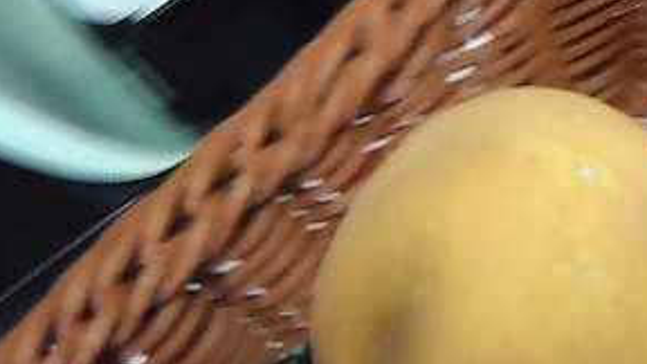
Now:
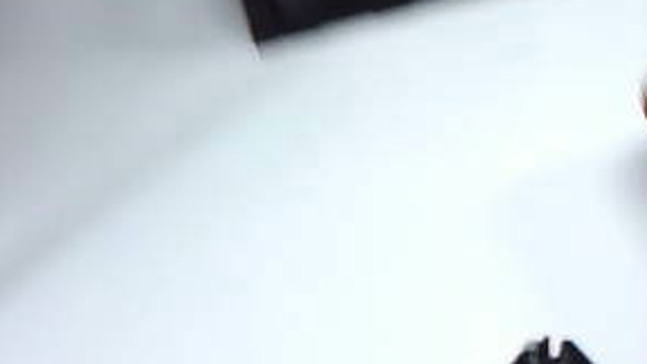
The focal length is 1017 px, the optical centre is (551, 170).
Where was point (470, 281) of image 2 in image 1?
out of view
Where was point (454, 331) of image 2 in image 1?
out of view
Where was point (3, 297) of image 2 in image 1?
out of view
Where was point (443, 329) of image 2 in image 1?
out of view
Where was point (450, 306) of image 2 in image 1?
out of view
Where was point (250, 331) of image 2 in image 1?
out of view
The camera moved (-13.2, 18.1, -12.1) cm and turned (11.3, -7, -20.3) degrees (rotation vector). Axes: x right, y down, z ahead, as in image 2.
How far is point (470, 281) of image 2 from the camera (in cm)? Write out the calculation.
Match in image 1: out of view, so can't triangulate
Estimated depth ~ 44.4 cm
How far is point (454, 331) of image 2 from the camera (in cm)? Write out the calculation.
Match in image 1: out of view, so can't triangulate
Estimated depth ~ 42.3 cm
